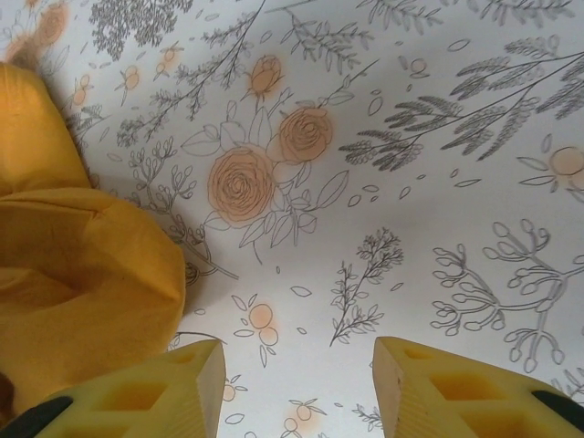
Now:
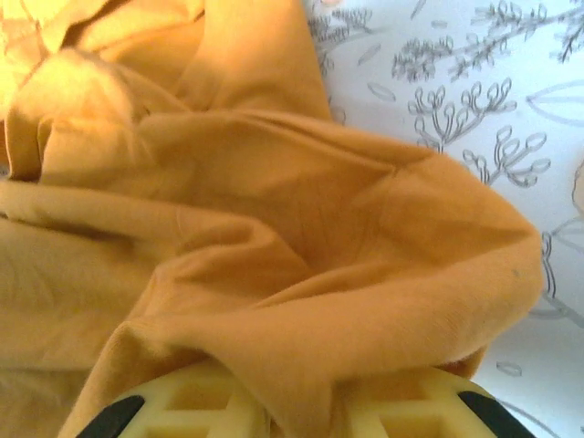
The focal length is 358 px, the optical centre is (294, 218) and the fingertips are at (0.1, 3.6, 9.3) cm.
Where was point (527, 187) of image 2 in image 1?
[189, 199]
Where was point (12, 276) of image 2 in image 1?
out of view
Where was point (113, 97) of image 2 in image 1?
out of view
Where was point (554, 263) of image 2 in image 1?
[207, 240]
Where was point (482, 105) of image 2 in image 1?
[162, 155]
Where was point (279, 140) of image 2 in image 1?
[26, 209]
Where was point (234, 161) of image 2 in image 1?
[14, 229]
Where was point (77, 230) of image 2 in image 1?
out of view
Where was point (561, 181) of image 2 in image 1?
[202, 191]
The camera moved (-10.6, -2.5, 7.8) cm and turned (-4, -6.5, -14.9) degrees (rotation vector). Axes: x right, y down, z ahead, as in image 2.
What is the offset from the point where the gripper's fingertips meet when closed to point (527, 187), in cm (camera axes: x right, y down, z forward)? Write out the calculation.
In image 1: (189, 199)
Lens distortion: small
Without the rotation = (189, 199) rotated by (4, 6.5, 14.9) degrees = (242, 154)
Shift in x = 242 − 527 = -285 px
Pixels from centre = 242 − 294 = -52 px
Depth = (focal length × move right − pixels from centre × move ahead) / shift = (358 × (-10.6) − (-52) × 7.8) / (-285) = (-3794.8 − (-405.6)) / (-285) = -3389.2 / (-285) = 11.9 cm
Right of the camera ≈ 7.9 cm
Down from the camera ≈ -1.1 cm
From the fingertips = (right, down, depth) − fingertips = (7.9, -1.1, 11.9) − (0.1, 3.6, 9.3) = (7.8, -4.7, 2.6) cm
Is that point where the fingertips would close? no
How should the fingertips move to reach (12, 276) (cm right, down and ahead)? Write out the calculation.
In image 1: out of view, so can't triangulate
Estimated depth ≈ 16.2 cm
Right of the camera ≈ -13.0 cm
Down from the camera ≈ 2.7 cm
From the fingertips = (right, down, depth) − fingertips = (-13.0, 2.7, 16.2) − (0.1, 3.6, 9.3) = (-13.1, -0.9, 6.9) cm
Is that point where the fingertips would close? no
